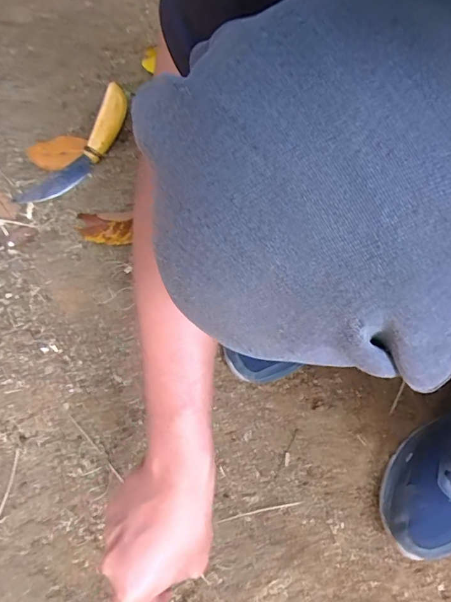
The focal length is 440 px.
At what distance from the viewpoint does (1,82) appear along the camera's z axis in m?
0.687

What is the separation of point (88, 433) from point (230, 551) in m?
0.213

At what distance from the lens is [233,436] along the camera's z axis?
20.93 inches

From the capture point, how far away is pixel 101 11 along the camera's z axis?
73.8cm

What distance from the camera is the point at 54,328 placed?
570mm

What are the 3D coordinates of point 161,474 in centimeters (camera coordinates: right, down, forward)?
(-4.8, 13.1, 33.6)

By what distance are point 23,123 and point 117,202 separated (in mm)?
203

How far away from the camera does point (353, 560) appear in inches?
19.80

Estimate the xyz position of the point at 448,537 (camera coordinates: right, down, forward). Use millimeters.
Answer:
(235, 249, 464)

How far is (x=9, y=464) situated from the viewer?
534mm

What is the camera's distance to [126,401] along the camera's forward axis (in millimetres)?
542

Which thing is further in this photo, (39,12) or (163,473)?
(39,12)

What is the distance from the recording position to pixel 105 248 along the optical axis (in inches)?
23.30

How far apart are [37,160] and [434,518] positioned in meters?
0.668

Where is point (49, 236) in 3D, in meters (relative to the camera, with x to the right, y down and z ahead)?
(-0.240, -0.088, 0.608)

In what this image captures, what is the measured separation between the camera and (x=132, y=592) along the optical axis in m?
0.324

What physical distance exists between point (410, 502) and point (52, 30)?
2.789 ft

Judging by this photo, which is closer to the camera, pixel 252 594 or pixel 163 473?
pixel 163 473

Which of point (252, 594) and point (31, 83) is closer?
point (252, 594)

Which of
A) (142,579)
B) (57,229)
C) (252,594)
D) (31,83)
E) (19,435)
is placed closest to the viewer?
(142,579)

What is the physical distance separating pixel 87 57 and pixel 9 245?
34.2 centimetres

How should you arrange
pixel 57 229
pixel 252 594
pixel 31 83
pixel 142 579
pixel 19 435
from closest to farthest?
1. pixel 142 579
2. pixel 252 594
3. pixel 19 435
4. pixel 57 229
5. pixel 31 83

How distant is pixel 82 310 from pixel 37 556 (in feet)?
0.937
